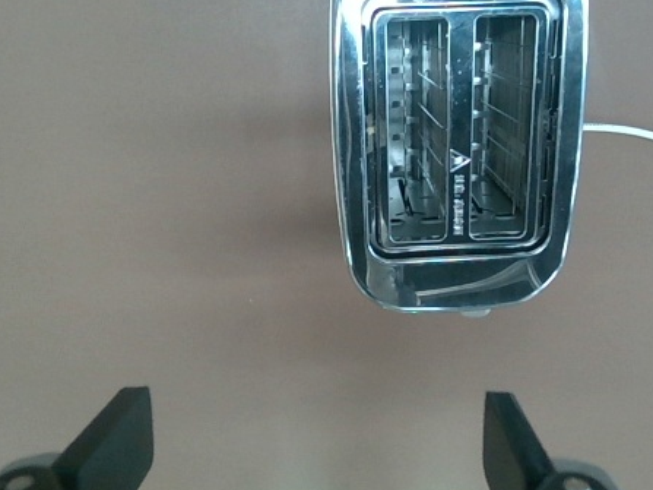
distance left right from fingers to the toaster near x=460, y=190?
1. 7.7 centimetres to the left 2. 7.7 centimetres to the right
2.
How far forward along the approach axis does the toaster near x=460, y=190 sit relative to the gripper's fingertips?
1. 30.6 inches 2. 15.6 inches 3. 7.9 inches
3.
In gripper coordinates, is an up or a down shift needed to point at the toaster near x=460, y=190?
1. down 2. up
2.
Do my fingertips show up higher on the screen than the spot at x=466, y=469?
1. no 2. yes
2.
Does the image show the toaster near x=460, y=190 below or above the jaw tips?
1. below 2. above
2.
